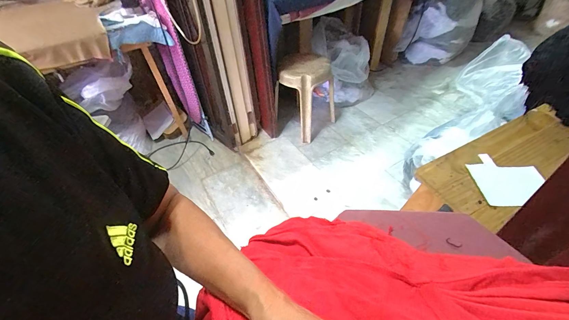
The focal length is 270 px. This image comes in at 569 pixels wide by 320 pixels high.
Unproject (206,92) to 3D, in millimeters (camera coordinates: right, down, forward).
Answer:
(-463, -398, 1614)

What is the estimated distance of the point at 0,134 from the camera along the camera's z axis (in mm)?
149

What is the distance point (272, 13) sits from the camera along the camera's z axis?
1250 mm

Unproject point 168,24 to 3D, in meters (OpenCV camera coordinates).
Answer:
(-0.564, -0.657, 1.323)

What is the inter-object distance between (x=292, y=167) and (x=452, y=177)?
87.7 centimetres

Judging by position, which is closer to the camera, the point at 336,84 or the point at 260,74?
the point at 260,74

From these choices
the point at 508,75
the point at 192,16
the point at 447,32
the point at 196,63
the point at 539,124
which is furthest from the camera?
the point at 447,32

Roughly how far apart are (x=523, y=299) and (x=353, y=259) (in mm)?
149

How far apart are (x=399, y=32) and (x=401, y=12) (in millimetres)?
141

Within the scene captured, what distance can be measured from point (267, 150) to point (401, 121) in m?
0.933

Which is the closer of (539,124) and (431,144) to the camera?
(539,124)

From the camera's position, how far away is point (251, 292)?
0.244 metres

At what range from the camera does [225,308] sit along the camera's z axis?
0.957 feet

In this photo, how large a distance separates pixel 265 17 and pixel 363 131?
96.6cm

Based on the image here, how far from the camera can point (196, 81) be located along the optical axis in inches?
62.63

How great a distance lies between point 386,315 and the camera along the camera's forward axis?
25.9 cm

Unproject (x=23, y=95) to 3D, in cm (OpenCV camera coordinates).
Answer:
(-15.8, -3.9, 16.5)

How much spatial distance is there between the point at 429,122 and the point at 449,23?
37.63 inches

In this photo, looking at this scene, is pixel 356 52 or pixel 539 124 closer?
pixel 539 124

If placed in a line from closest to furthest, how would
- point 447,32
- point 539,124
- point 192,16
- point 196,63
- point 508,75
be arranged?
point 539,124
point 192,16
point 196,63
point 508,75
point 447,32

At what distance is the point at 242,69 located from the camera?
1.453m

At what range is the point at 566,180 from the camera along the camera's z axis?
47.2 cm

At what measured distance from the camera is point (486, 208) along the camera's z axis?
2.557ft
